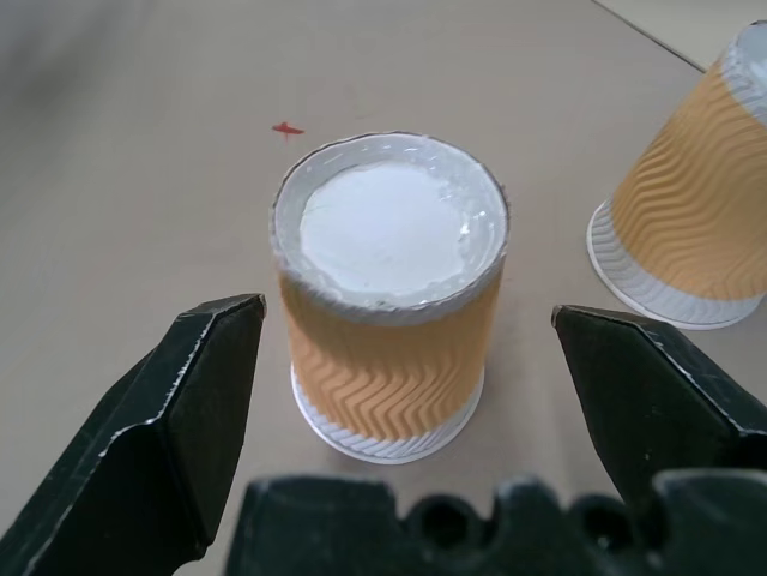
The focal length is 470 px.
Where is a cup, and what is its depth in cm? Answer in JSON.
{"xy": [391, 299], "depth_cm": 10.0}
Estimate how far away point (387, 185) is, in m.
0.118
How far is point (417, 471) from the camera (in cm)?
15.5
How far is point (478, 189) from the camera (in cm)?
11.5
